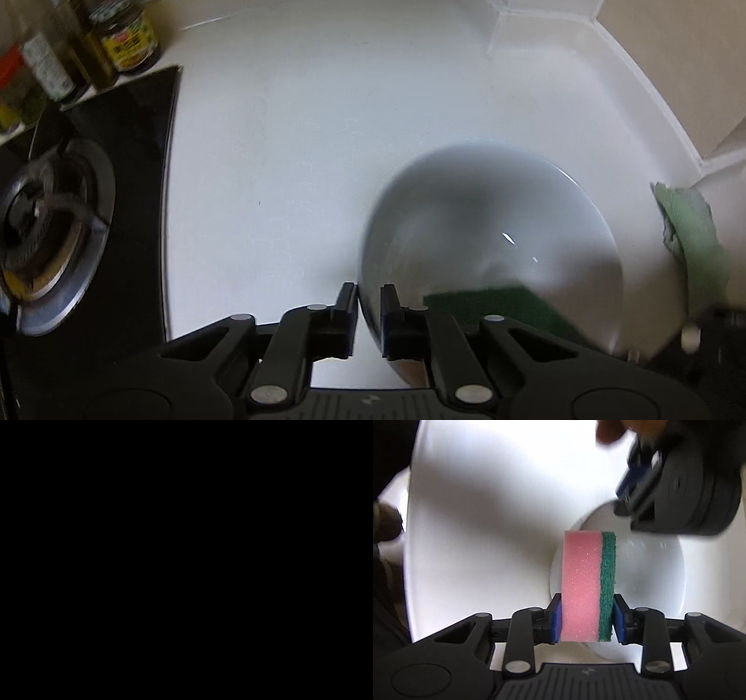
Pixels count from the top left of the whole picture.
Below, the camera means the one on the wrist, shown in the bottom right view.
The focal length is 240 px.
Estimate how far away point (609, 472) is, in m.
0.23
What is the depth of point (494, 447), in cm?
16.7
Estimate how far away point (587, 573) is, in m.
0.12
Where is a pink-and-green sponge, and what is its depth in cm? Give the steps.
Location: (589, 587)
Edges: (586, 642), (590, 531)
Apparent size = √((590 − 586)² + (642 − 531)²) = 111 px
Real size ≈ 6.0 cm
Depth = focal length × real size ÷ apparent size = 240 × 6.0 ÷ 111 = 13.0 cm
